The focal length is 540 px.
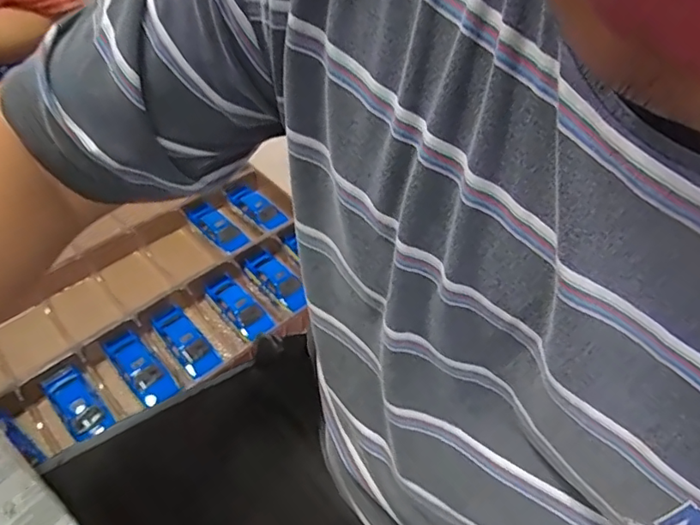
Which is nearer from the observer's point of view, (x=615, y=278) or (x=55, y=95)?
(x=615, y=278)

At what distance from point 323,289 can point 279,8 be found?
15.7cm

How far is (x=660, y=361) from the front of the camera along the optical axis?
0.211m

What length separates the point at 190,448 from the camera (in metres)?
0.450

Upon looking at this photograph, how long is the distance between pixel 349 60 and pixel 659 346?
173 millimetres

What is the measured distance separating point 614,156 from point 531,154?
0.030 metres

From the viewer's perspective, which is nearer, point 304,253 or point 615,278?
point 615,278

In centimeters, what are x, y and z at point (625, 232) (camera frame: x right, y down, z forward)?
(10.1, -1.1, 19.6)

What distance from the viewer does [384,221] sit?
26.0 centimetres

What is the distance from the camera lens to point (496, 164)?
21.4 centimetres

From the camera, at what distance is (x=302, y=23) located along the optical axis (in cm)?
23.7

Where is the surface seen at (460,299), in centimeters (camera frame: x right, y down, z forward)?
(5.3, 1.8, 25.6)

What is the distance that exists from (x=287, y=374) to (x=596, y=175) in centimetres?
35.8

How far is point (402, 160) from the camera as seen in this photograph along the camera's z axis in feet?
0.784

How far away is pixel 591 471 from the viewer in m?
0.253

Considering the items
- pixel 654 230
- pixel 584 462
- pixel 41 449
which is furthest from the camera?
pixel 41 449

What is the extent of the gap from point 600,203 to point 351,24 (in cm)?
12.7

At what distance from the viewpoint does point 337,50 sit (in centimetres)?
23.7

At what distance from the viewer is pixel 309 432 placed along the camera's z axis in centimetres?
46.7

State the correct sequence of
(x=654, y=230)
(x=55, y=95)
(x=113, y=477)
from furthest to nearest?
1. (x=113, y=477)
2. (x=55, y=95)
3. (x=654, y=230)

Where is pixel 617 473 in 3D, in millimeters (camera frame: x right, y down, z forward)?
(121, 96, 243)

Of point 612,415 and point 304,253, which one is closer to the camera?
point 612,415

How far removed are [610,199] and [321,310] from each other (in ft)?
0.629
